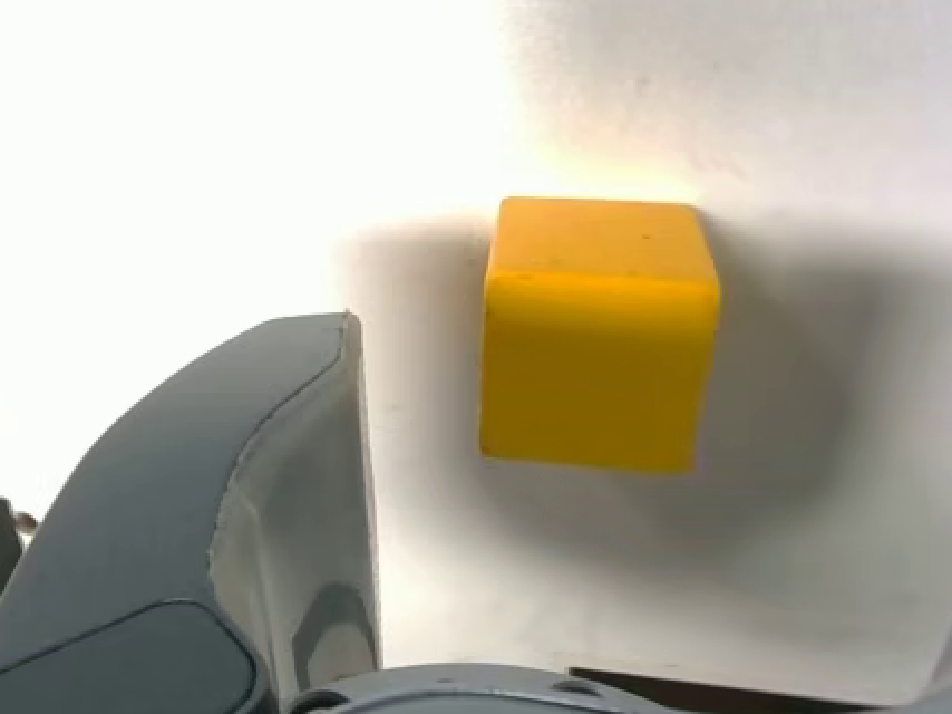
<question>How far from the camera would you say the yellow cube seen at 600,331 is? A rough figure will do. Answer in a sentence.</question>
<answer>Relative to the camera, the yellow cube seen at 600,331 sits at a depth of 15 centimeters.</answer>
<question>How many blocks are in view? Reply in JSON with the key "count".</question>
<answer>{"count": 1}</answer>
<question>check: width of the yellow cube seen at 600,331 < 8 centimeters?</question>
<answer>Yes.</answer>
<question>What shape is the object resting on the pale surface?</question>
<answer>A cube with rounded edges</answer>
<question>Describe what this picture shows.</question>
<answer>A yellow-orange block sits on a pale surface beside a dark grey gripper finger.</answer>
